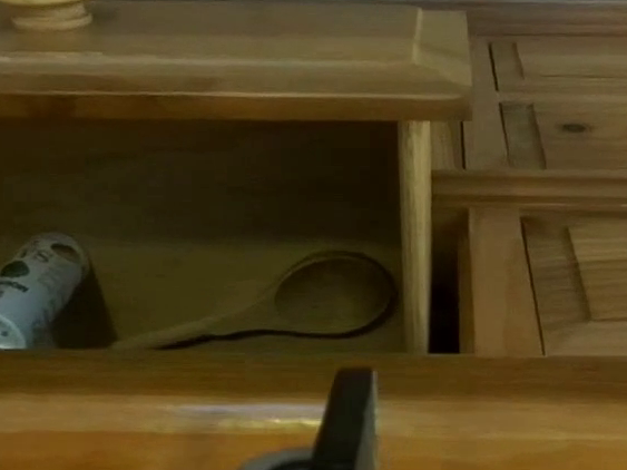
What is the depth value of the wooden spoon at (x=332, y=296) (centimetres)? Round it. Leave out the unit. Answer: 52
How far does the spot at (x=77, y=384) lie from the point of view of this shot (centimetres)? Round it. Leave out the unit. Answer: 28
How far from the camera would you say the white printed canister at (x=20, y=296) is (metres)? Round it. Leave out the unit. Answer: 0.47
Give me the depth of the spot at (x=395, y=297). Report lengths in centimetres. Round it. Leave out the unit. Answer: 52
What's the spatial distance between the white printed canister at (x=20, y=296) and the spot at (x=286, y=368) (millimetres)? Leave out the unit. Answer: 239
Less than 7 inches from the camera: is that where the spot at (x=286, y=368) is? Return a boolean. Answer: false
